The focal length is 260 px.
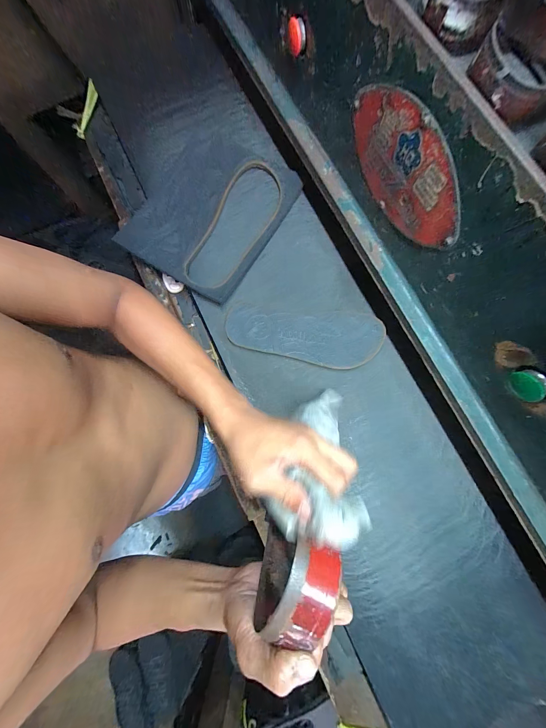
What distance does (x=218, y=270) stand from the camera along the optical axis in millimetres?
543

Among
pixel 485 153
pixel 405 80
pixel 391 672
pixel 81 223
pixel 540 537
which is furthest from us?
pixel 81 223

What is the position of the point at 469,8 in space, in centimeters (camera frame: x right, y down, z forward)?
(18.0, -32.7, 24.3)

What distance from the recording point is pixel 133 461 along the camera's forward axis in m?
0.31

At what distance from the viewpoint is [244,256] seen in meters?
0.56

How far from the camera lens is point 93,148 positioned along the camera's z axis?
650 millimetres

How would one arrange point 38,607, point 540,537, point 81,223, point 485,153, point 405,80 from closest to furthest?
point 38,607, point 485,153, point 405,80, point 540,537, point 81,223

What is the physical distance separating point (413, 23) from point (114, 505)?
560 millimetres

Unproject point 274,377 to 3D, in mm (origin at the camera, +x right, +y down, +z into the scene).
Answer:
(3, 26, 518)

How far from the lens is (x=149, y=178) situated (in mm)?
609

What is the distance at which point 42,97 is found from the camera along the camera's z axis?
748 millimetres

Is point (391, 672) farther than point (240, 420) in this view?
Yes

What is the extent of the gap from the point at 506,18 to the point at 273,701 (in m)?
1.73

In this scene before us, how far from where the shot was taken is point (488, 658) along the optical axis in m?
0.42

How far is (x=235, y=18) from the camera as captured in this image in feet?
1.72

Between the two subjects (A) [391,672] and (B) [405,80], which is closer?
(B) [405,80]

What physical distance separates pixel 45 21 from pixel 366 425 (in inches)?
49.69

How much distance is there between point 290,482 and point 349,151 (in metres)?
0.50

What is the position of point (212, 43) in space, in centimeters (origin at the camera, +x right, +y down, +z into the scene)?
(-14.0, -74.4, 61.4)

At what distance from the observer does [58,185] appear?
965 millimetres

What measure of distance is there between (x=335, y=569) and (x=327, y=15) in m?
0.65

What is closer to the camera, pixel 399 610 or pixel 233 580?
pixel 233 580

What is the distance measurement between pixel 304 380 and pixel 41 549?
0.41 metres
